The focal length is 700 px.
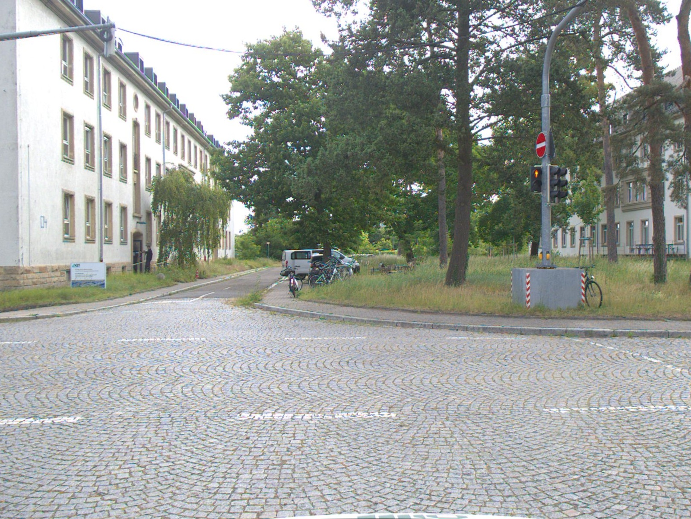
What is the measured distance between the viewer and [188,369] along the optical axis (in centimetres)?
944

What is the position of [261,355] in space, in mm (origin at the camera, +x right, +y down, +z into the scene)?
(-1267, 1383, 10648)

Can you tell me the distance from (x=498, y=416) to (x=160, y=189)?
41659 millimetres

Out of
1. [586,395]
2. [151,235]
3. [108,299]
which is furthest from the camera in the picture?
[151,235]

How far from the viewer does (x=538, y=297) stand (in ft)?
53.8

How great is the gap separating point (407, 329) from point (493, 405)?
311 inches

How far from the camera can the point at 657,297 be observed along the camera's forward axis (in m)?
17.9

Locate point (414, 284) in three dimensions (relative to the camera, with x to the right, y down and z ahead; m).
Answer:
(2.41, 0.83, 24.19)

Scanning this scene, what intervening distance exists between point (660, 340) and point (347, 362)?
6158 millimetres

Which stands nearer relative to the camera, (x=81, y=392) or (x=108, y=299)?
(x=81, y=392)

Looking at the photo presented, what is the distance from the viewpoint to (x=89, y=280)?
27.4m

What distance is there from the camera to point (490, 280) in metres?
24.3

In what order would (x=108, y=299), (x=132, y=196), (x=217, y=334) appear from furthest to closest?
(x=132, y=196), (x=108, y=299), (x=217, y=334)

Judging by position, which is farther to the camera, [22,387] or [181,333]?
[181,333]

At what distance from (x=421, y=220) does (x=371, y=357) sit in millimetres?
46211

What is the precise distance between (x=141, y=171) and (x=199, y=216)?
4.58m

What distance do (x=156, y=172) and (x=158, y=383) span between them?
1706 inches

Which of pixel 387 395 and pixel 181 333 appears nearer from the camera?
pixel 387 395

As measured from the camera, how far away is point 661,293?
60.8 feet

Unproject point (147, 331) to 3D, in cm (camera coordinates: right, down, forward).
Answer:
(-415, 143, 1478)

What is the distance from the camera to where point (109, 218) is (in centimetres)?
3907

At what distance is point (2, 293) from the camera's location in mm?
27092

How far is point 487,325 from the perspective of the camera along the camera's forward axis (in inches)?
588
